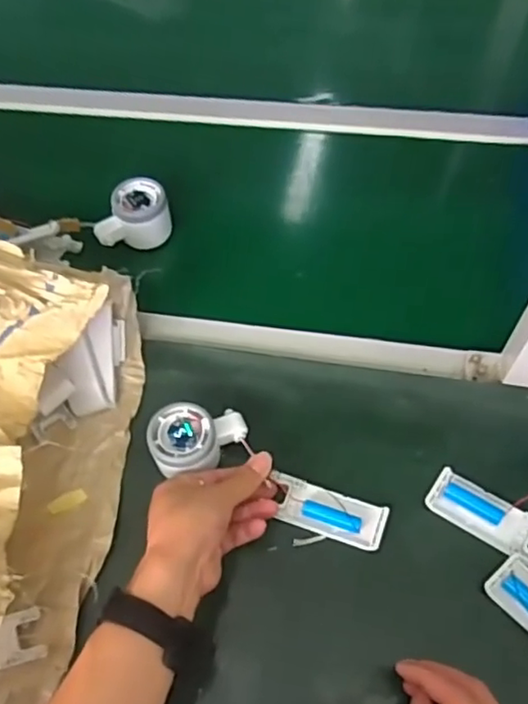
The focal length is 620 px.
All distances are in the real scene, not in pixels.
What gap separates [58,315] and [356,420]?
0.281 meters

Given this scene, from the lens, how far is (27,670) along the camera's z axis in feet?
1.424

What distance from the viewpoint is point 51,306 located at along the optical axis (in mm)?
512

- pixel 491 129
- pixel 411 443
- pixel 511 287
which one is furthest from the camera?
pixel 491 129

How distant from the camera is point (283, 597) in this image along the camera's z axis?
1.622ft

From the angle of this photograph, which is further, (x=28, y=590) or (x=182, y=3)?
(x=182, y=3)

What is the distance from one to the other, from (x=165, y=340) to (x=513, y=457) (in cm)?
34.4

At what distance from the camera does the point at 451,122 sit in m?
0.843

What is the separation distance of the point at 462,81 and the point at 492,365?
705 mm

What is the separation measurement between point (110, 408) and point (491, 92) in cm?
91.2

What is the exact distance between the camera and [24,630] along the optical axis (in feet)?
1.510

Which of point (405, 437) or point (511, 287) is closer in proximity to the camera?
point (405, 437)

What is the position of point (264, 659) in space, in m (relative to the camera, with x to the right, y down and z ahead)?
(0.001, 0.250, 0.474)

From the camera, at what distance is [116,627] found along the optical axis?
0.377 meters

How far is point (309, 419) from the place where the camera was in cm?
58.5

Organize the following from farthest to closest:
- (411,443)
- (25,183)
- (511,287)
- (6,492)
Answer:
1. (25,183)
2. (511,287)
3. (411,443)
4. (6,492)

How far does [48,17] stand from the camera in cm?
123.1

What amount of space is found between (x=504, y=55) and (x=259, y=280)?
67.0cm

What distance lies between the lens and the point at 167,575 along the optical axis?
1.331 ft

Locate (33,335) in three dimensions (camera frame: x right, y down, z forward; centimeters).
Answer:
(-19.1, -1.2, 50.8)

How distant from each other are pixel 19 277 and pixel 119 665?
320 millimetres

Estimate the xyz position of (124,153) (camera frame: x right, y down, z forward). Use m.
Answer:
(-0.194, -0.267, 0.886)
